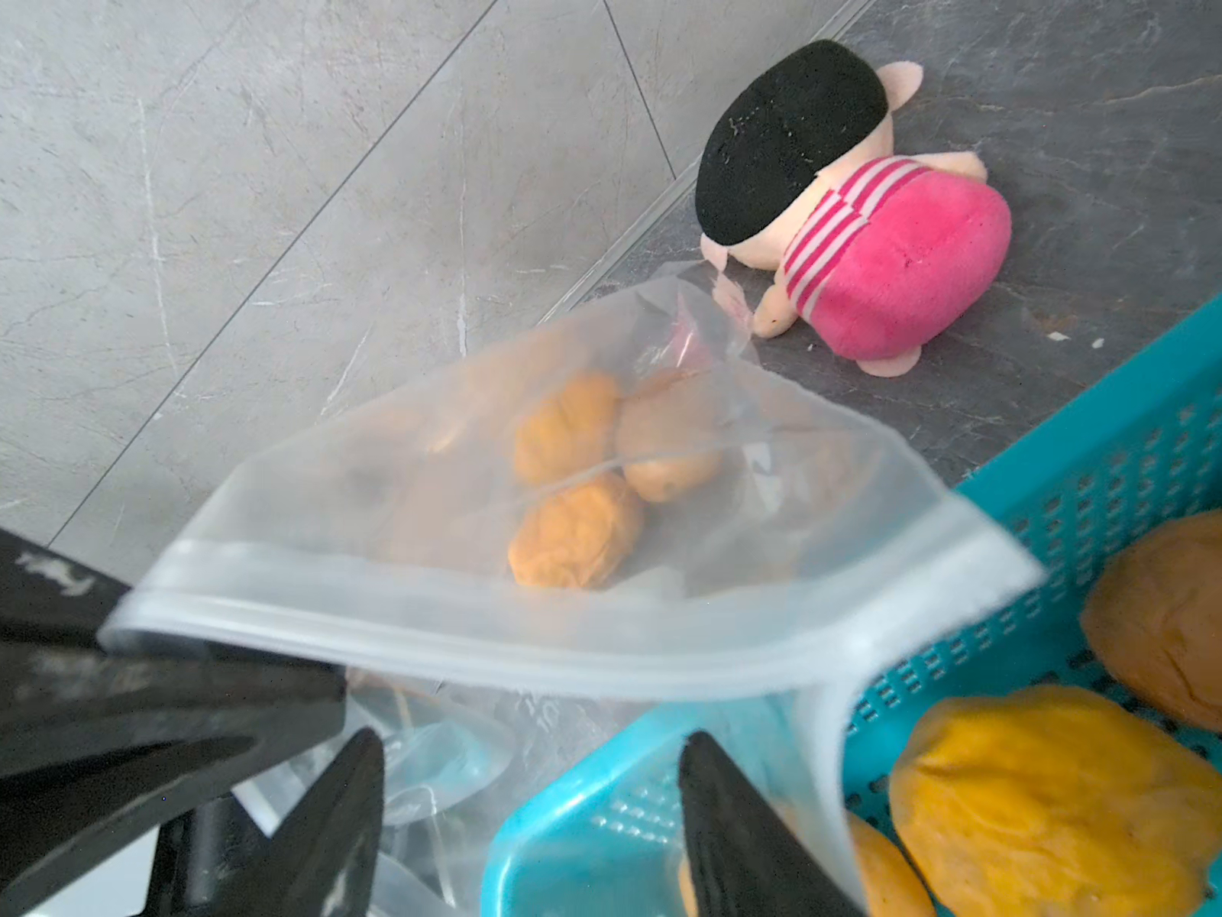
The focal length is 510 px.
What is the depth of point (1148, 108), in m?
0.266
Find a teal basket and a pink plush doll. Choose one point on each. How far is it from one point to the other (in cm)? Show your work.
Teal basket: at (1086, 488), depth ≈ 16.1 cm
Pink plush doll: at (877, 234), depth ≈ 25.2 cm
Difference across the image ≈ 11.2 cm
Depth difference = 25.2 - 16.1 = 9.1 cm
Distance = sqrt(difference across the image^2 + depth difference^2) = sqrt(11.2^2 + 9.1^2) = 14.4 cm
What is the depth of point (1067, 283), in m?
0.256
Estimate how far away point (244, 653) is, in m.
0.096
